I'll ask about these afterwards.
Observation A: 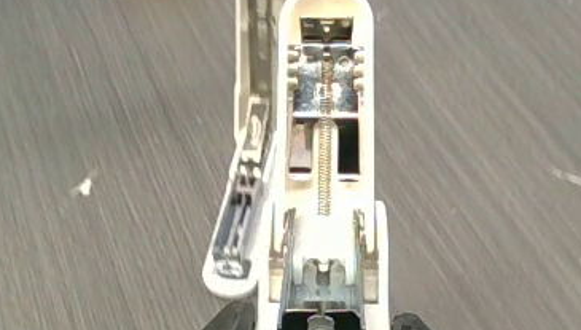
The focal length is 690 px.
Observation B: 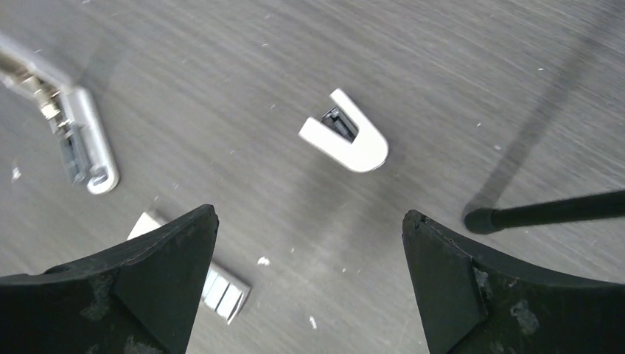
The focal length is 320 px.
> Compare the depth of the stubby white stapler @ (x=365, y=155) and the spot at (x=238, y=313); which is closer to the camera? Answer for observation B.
the stubby white stapler @ (x=365, y=155)
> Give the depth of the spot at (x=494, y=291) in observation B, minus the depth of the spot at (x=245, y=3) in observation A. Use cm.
-29.9 cm
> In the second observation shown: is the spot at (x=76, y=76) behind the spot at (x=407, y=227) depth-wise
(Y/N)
Y
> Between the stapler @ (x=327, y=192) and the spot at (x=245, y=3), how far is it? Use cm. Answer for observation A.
about 23.4 cm
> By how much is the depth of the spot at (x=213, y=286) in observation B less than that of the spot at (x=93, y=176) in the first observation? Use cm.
15.9 cm
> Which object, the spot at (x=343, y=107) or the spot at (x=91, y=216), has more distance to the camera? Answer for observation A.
the spot at (x=91, y=216)
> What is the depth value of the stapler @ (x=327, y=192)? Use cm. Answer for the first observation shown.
about 15.8 cm
